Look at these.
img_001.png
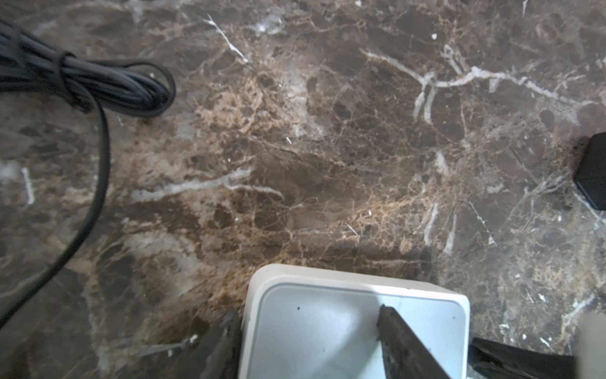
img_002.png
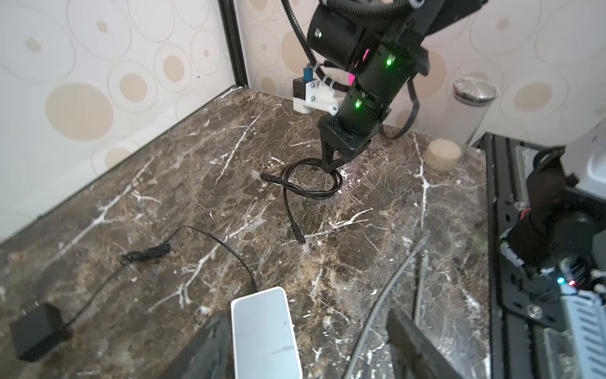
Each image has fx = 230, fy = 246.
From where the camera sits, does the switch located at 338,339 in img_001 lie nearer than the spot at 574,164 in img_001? Yes.
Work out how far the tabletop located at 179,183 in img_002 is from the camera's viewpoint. 47.0 cm.
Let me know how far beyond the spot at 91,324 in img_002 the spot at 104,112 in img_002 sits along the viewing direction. 19.0 cm.
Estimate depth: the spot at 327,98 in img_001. 12.3 cm.
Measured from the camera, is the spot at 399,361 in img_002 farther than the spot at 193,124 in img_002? No.
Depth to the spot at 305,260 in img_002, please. 35.8 cm.
